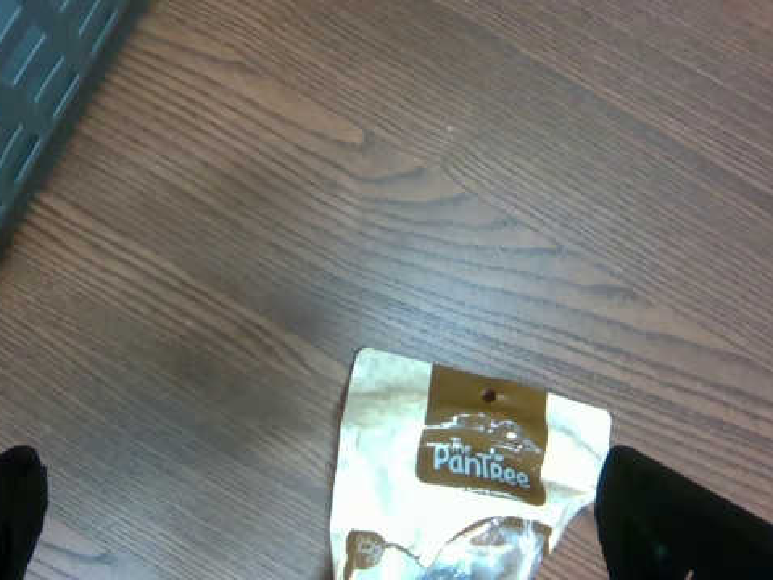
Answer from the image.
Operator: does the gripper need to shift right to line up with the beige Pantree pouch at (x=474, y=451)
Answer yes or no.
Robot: Yes
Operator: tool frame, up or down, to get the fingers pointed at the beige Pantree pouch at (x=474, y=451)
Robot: Move the gripper down.
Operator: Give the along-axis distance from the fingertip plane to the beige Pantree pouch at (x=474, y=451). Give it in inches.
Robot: I'd say 5.7 inches.
